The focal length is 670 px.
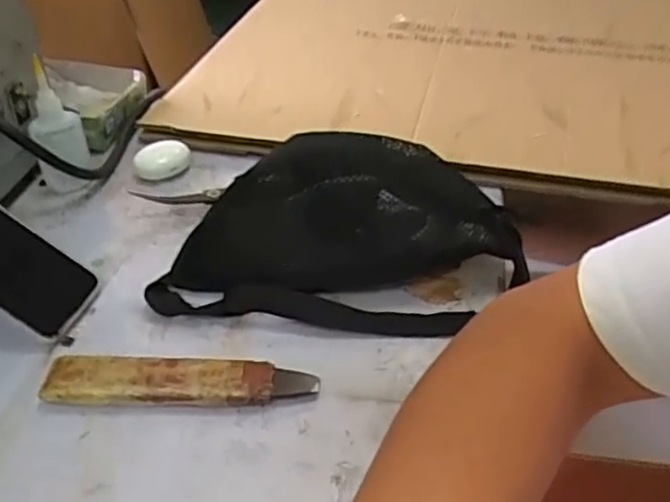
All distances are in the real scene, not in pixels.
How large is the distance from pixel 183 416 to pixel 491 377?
0.231m

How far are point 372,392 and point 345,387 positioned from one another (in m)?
0.019

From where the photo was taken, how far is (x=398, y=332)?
0.512 m

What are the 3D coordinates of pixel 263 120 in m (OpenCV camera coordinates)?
(-0.078, -0.142, 0.726)

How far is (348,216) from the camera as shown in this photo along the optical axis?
1.730ft

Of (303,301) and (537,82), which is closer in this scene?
(303,301)

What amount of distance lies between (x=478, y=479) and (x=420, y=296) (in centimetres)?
26.7

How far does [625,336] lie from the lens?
0.316 meters

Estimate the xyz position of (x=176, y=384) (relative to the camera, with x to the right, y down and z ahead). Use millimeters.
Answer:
(-108, 91, 455)

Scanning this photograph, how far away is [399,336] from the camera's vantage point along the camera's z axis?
0.507 m

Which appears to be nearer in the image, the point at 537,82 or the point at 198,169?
the point at 198,169

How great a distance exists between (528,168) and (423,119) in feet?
0.398

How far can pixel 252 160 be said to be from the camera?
0.696 m

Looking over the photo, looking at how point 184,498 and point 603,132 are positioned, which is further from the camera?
point 603,132

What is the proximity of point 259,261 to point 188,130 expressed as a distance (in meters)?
0.243

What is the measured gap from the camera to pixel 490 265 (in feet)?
1.808

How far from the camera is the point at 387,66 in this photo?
83.0cm

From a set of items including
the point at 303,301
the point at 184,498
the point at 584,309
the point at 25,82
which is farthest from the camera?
the point at 25,82

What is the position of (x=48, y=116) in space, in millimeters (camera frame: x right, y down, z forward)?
(-267, -125, 619)

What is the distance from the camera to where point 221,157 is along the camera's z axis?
0.704 m

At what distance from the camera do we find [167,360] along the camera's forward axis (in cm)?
47.0

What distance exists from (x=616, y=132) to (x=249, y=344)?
44.2cm

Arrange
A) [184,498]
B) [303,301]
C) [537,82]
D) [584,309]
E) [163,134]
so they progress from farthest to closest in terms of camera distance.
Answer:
[537,82] → [163,134] → [303,301] → [184,498] → [584,309]
